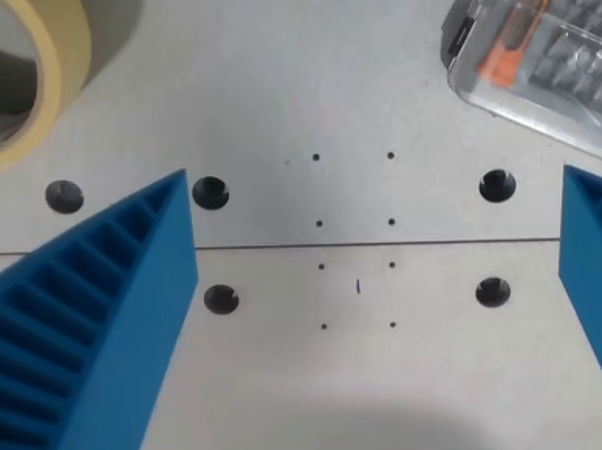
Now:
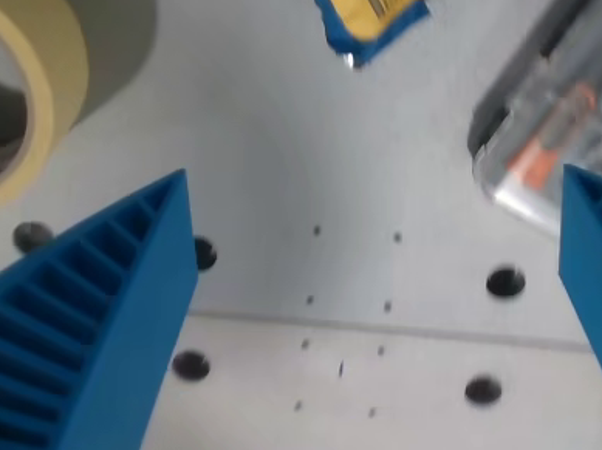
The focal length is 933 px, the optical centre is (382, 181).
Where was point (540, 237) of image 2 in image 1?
[523, 138]
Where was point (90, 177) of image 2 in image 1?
[105, 132]
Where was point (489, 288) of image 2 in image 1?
[483, 193]
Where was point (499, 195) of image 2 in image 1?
[474, 99]
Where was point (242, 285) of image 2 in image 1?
[255, 218]
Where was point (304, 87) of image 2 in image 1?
[284, 23]
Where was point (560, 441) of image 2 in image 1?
[571, 333]
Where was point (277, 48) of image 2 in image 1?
out of view
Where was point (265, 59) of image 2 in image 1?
[245, 2]
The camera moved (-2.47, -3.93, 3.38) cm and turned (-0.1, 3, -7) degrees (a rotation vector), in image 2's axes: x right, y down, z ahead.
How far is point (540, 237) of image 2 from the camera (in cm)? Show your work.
Same point in image 1: (523, 138)
Lens distortion: small
Corrected for the turn = (523, 138) rotated by (0.1, -3, 7) degrees = (478, 151)
Shift in y = 151 - 237 = -86 px
Pixels from centre = 151 - 181 = -30 px
Depth = (focal length × move down - pixels from centre × move ahead) / shift = (933 × (-3.93) - (-30) × 3.38) / (-86) = (-3666.69 - (-101.4)) / (-86) = -3565.29 / (-86) = 41.5 cm
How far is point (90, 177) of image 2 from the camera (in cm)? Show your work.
Same point in image 1: (105, 132)
Lens distortion: small
Corrected for the turn = (105, 132) rotated by (0.1, -3, 7) degrees = (59, 93)
Shift in y = 93 - 177 = -84 px
Pixels from centre = 93 - 181 = -88 px
Depth = (focal length × move down - pixels from centre × move ahead) / shift = (933 × (-3.93) - (-88) × 3.38) / (-84) = (-3666.69 - (-297.44)) / (-84) = -3369.25 / (-84) = 40.1 cm
